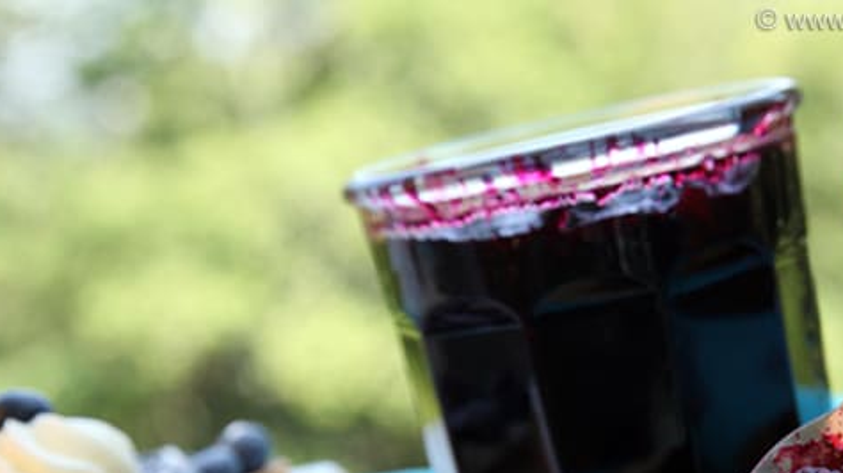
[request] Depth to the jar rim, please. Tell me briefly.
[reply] 40 cm from the camera.
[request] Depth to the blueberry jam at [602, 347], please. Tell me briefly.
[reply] 41 cm from the camera.
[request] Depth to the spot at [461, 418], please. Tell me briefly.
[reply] 43 cm from the camera.
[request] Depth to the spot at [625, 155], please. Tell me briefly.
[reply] 40 cm from the camera.
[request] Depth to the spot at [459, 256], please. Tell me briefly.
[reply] 41 cm from the camera.
